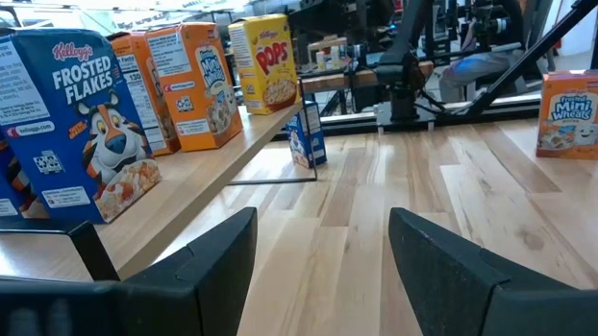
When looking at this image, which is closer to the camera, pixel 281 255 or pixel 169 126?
pixel 169 126

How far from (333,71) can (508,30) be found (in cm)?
91.9

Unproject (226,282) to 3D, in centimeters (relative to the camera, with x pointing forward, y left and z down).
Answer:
(7.3, 1.7, 2.7)

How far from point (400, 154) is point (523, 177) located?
0.21 metres

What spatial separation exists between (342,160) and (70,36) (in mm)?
490

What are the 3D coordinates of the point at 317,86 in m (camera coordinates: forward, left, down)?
(1.813, -0.110, -0.472)

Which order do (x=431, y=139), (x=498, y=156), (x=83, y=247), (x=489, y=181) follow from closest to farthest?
(x=83, y=247) → (x=489, y=181) → (x=498, y=156) → (x=431, y=139)

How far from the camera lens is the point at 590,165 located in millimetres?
438

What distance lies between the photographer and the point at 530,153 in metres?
0.51

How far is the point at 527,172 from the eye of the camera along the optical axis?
0.45 meters

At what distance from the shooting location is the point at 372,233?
0.39 meters

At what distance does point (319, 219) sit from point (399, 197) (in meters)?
0.12

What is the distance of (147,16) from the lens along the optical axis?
138.77 inches

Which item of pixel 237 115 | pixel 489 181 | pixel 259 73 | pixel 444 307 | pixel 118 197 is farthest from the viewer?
pixel 489 181

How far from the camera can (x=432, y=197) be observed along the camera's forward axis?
1.445 ft

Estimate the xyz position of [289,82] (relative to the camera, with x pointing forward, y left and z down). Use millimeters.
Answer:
(450, 13, -124)

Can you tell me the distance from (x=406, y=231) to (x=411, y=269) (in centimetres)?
1.1

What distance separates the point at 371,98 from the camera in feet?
6.13

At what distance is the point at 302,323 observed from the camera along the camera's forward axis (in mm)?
286

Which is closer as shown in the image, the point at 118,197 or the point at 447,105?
the point at 118,197

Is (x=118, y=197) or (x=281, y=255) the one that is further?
(x=281, y=255)

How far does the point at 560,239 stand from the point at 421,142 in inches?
13.30

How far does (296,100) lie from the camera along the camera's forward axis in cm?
47.2
